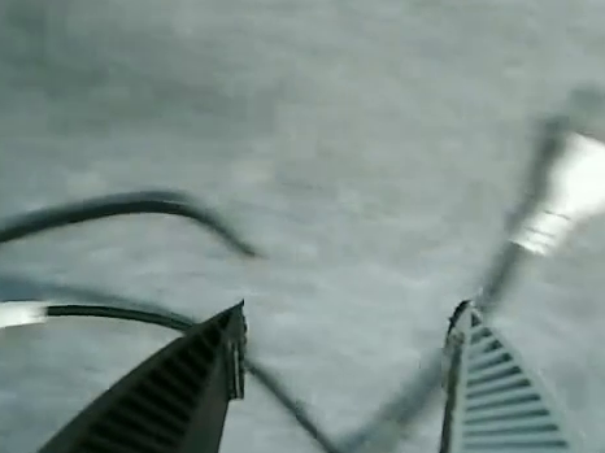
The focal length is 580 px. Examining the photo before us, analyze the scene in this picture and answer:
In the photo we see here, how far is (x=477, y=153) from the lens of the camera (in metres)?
0.174

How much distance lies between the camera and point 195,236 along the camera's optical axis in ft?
0.613

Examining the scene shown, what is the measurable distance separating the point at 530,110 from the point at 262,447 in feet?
0.448

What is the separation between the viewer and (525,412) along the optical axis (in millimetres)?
95

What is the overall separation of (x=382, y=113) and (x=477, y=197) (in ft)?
0.124

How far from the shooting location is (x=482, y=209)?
178 mm

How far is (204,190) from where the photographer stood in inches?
7.20

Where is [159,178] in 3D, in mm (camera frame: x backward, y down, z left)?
(-183, -15, 45)

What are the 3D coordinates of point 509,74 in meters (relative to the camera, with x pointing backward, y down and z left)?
(-0.169, -0.043, -0.058)

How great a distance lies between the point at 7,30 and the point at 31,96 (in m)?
0.021

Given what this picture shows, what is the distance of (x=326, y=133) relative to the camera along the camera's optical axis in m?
0.176

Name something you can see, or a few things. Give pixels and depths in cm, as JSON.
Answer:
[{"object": "plug", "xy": [577, 186], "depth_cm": 16.9}]

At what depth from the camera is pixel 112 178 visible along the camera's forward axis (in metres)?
0.185

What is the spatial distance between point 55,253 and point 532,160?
151 mm

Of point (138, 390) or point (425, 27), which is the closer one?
point (138, 390)

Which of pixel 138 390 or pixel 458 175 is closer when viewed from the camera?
pixel 138 390

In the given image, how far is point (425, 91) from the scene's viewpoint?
171mm
